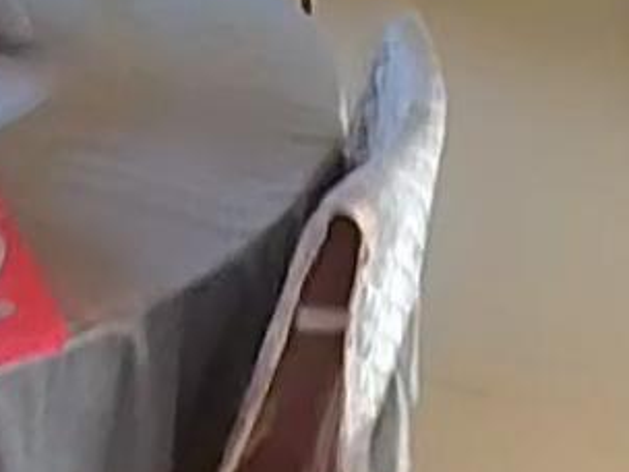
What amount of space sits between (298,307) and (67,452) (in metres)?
0.250

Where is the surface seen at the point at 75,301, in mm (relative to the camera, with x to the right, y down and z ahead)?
(-210, 58, 1179)

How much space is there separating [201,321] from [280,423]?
0.123 meters

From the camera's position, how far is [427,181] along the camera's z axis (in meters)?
1.226

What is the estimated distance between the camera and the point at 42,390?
1155mm

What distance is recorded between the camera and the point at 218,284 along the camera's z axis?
4.198ft

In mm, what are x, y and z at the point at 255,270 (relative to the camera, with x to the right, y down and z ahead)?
(-59, 34, 1335)

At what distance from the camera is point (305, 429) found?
1.296 metres

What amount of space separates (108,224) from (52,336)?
0.176 meters

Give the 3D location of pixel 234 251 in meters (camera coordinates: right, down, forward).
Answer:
(-0.077, 0.015, 1.304)

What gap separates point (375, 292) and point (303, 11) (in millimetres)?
904

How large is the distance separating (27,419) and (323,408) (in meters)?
0.287

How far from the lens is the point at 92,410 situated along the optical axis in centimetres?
120.5

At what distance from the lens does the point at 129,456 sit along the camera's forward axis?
4.089 feet

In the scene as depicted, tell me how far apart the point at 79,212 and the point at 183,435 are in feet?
0.773

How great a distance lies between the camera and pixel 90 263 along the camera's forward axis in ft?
4.027

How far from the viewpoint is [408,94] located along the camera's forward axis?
4.308ft

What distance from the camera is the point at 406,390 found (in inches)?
54.62
